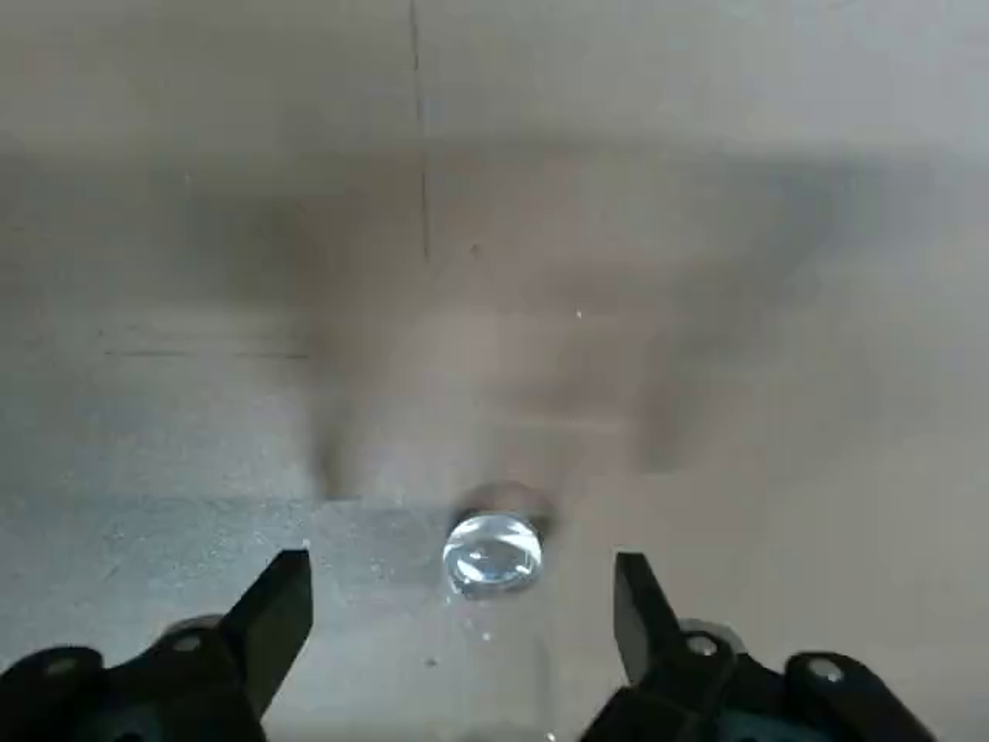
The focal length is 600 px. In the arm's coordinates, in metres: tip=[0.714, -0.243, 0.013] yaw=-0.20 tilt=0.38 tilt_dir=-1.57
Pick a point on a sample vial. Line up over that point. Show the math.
Sample vial: at (490, 552)
Going straight down, the gripper lands at: (464, 542)
Offset right in the image ~ 0.007 m
Offset up in the image ~ -0.005 m
Image right, in the arm's axes = (cos(yaw), sin(yaw)) = (cos(-0.20), sin(-0.20)) = (0.980, -0.199)
Image up, in the arm's axes = (-sin(yaw), cos(yaw)) = (0.199, 0.980)
Move = offset right * image right + offset up * image up = 0.007 * (0.980, -0.199) + (-0.005) * (0.199, 0.980) = (0.006, -0.006) m
Goal = tip + move = (0.714, -0.243) + (0.006, -0.006) = (0.720, -0.249) m
Length of the move = sqrt(0.006**2 + (-0.006)**2) = 0.008 m
Lined up before the move (within 0.02 m)? 0.008 < 0.02, so yes
